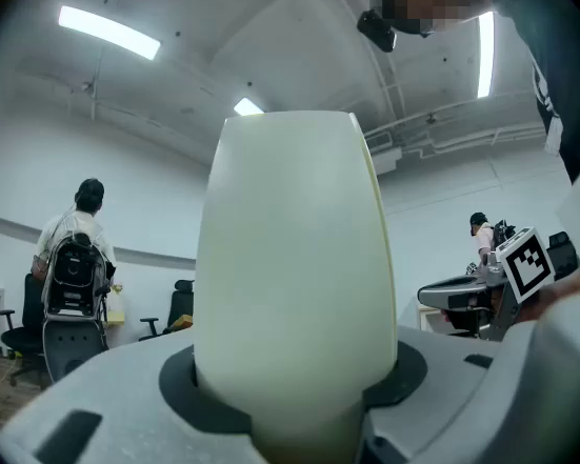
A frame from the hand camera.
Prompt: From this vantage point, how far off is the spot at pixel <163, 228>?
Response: around 172.8 cm

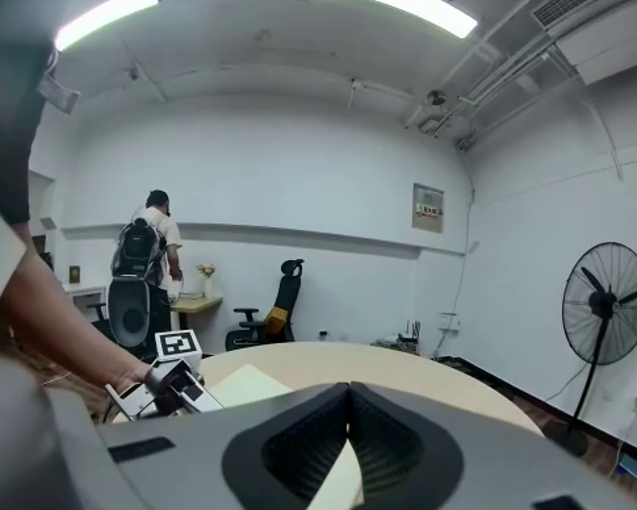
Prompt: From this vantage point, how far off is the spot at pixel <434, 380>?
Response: around 49.7 cm

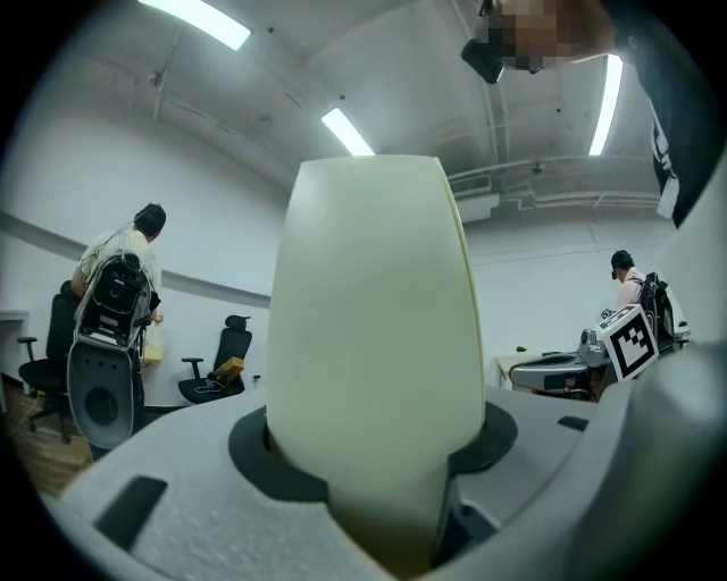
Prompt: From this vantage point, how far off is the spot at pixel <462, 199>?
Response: around 202.7 cm

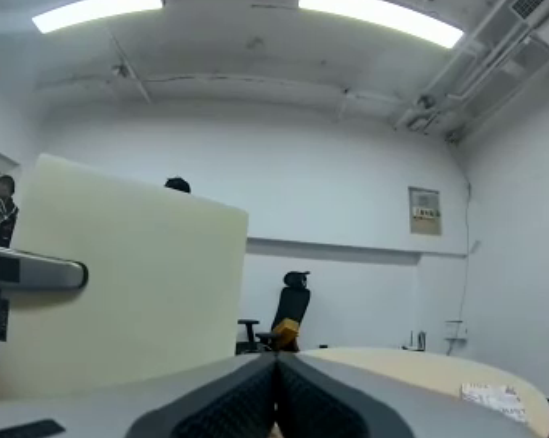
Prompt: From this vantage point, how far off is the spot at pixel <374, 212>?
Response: around 242.5 cm

